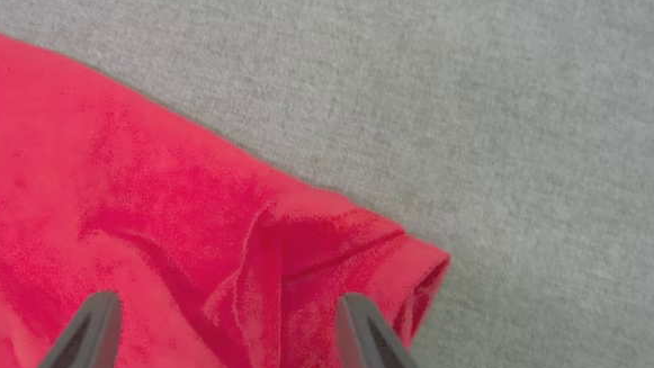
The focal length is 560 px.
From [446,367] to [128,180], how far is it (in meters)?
0.119

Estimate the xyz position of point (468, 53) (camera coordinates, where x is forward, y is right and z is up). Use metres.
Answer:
(0.210, 0.047, 0.044)

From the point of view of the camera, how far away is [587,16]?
0.704ft

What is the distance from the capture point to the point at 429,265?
0.169 meters

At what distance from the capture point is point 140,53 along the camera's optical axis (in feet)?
0.701

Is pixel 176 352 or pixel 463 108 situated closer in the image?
pixel 176 352

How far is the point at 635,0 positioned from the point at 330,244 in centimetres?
13.7

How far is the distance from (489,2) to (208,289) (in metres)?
0.141

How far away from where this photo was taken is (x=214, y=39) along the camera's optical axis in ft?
0.703

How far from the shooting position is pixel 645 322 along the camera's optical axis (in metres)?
0.181

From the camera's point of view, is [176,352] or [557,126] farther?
[557,126]

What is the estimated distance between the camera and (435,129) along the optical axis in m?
0.201

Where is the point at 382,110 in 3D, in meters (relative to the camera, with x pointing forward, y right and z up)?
(0.203, 0.018, 0.025)

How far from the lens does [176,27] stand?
8.52 inches

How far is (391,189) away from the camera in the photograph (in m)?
0.194

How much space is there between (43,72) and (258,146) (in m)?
0.083

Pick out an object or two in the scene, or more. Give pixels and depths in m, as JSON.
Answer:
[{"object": "bunched red hem", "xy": [290, 257], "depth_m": 0.172}]
